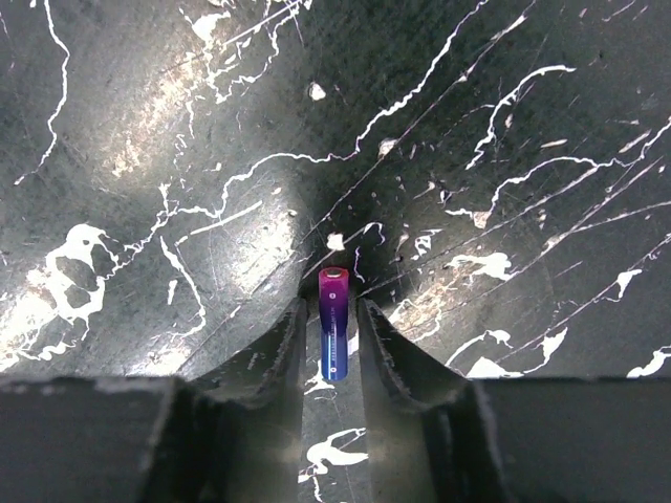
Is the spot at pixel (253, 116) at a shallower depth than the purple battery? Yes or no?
yes

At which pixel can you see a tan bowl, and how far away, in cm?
I can't tell, because I don't see any tan bowl.

